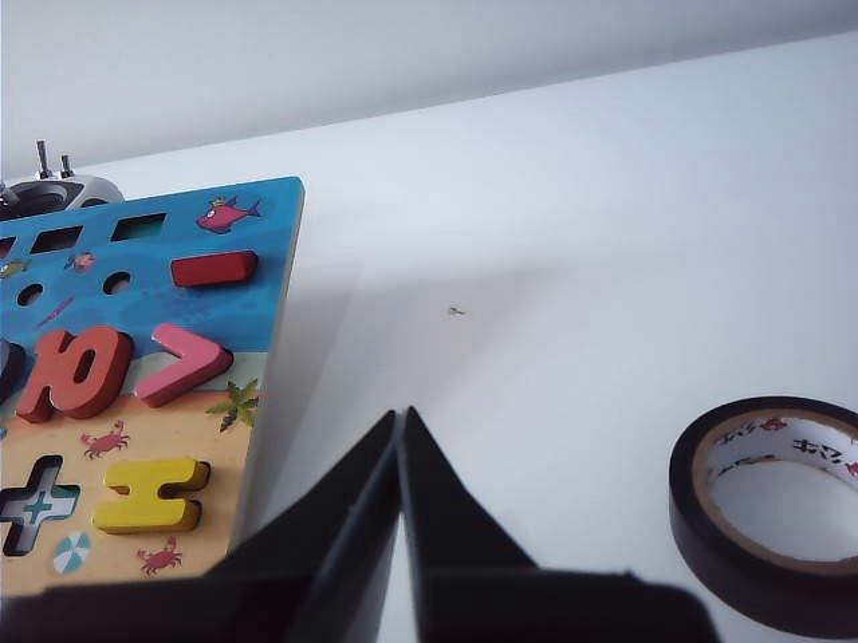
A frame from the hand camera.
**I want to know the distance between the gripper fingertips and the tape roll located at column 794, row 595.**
10 centimeters

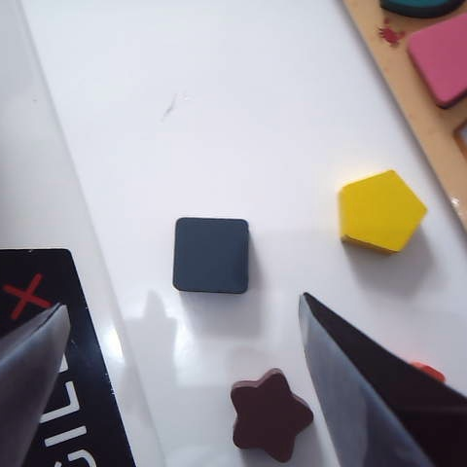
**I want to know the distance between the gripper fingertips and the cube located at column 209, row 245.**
6 centimeters

